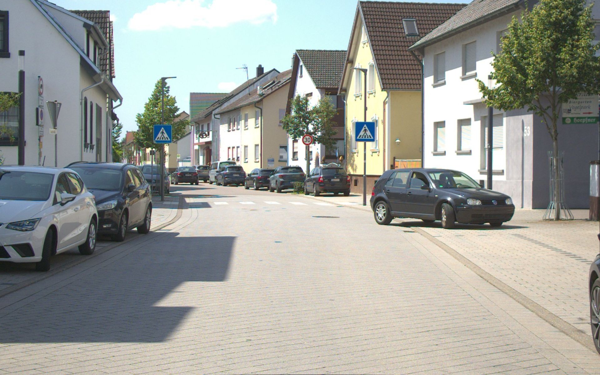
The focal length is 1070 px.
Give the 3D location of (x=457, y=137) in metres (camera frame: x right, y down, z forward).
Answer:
(6.51, -1.89, 43.86)

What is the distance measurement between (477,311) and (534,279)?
10.7 feet

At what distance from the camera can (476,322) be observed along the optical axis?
1067cm

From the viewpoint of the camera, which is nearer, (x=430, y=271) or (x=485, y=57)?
(x=430, y=271)

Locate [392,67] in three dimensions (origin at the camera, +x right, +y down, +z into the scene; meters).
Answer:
(4.61, -5.66, 52.55)

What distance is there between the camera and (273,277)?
14474 mm

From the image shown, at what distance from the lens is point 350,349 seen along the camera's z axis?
8.90 meters

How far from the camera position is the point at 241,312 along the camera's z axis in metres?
10.9

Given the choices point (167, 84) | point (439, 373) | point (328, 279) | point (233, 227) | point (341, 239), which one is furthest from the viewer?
point (167, 84)

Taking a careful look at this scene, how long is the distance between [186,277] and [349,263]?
10.7 feet

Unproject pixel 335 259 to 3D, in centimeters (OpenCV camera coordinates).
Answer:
(61, 122, 1740)

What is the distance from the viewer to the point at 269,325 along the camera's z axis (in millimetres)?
10141

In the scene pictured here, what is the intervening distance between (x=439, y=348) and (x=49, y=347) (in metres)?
3.28

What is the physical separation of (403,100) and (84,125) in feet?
64.3

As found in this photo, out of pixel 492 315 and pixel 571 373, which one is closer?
pixel 571 373

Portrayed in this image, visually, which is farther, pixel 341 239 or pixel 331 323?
pixel 341 239

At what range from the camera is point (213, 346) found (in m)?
8.96

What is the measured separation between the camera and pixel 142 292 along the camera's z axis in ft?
41.8

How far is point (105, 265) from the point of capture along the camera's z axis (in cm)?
1632

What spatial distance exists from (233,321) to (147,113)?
41751mm

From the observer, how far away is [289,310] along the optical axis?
36.5 ft

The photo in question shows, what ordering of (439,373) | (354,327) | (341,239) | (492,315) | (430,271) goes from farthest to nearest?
1. (341,239)
2. (430,271)
3. (492,315)
4. (354,327)
5. (439,373)

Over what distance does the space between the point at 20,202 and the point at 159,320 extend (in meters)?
5.42
